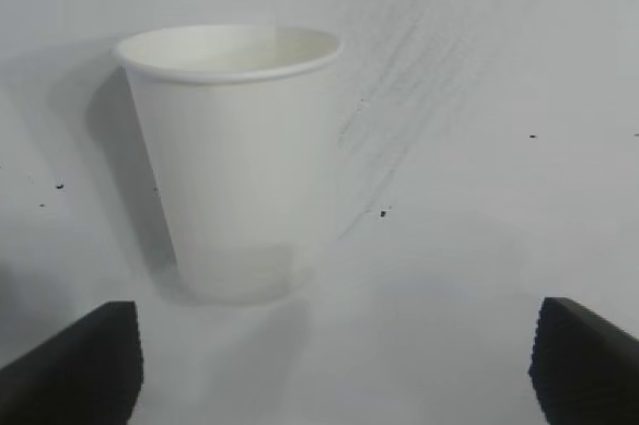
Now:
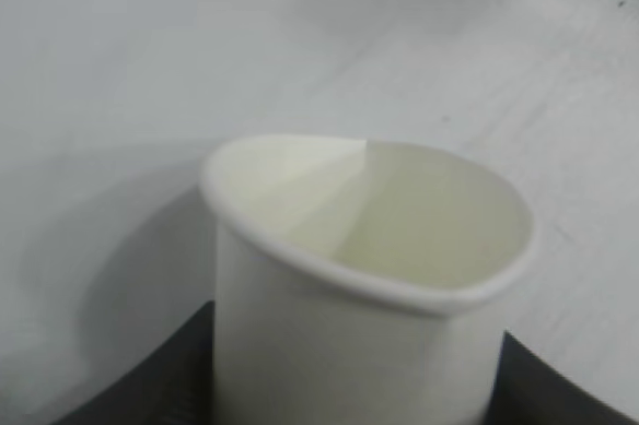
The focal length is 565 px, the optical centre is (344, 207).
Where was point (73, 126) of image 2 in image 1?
out of view
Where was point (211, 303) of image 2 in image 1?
on the gripper
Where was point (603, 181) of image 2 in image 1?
out of view
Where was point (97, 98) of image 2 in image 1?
out of view
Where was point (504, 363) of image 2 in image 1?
on the gripper
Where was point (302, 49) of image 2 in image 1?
out of view
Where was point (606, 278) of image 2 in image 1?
out of view
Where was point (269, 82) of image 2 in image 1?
out of view
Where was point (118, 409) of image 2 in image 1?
on the gripper
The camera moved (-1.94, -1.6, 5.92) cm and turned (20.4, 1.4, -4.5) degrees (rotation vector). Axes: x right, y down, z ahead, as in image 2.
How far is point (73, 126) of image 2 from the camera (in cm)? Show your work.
Same point in image 1: out of view, so can't triangulate
Estimated depth: about 13.9 cm
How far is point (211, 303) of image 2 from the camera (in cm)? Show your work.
Same point in image 1: it moves with the camera, so can't triangulate
Estimated depth: about 11.7 cm
